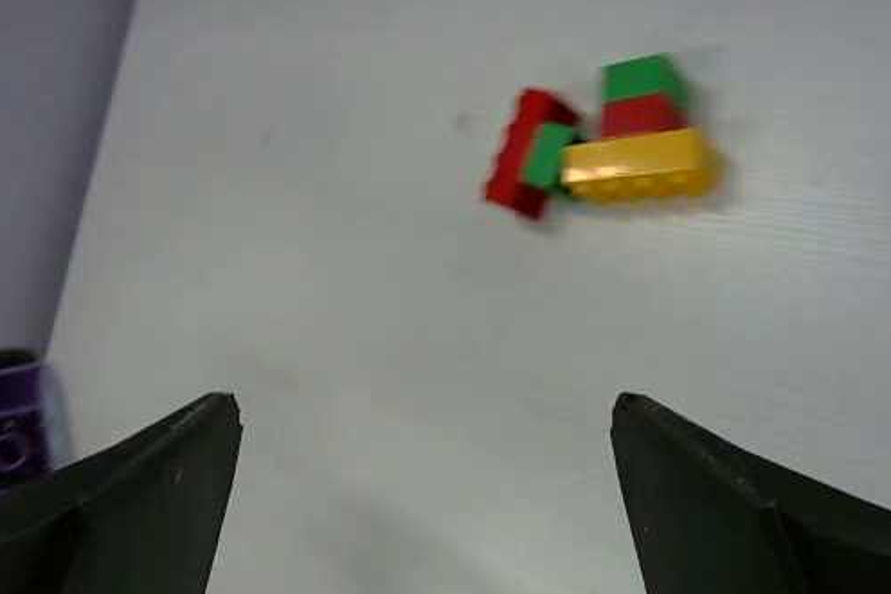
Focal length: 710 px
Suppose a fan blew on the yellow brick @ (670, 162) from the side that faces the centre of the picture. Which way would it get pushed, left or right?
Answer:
Right.
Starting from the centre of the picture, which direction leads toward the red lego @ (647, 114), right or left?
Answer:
Right.
